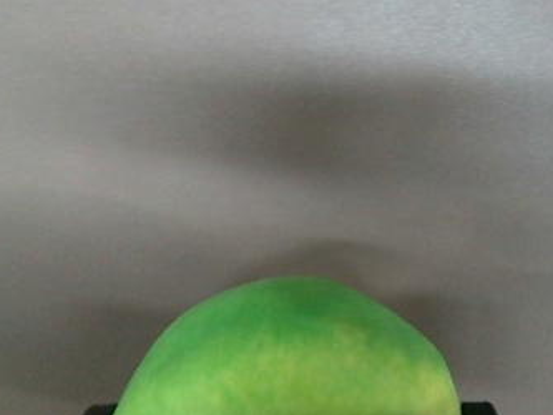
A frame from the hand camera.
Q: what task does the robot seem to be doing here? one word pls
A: Grasping
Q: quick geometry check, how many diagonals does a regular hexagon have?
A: A regular hexagon has 9 diagonals.
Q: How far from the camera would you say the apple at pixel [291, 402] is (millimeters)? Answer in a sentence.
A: The estimated depth of the apple at pixel [291, 402] from the camera is 122 millimeters.
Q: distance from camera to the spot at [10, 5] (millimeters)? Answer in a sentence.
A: The picture puts the spot at [10, 5] at a depth of 223 millimeters.
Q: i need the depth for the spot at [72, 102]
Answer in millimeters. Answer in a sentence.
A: The spot at [72, 102] sits 227 millimeters from the camera.
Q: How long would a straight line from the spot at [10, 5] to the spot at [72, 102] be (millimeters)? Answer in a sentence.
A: The distance of the spot at [10, 5] from the spot at [72, 102] is about 38 millimeters.
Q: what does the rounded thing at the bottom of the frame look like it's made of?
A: It looks like fruit with a smooth skin, though it could be a plastic imitation.
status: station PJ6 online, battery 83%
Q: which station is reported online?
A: The station reported online is PJ6.
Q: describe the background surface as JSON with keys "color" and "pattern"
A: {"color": "grey", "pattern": "plain"}
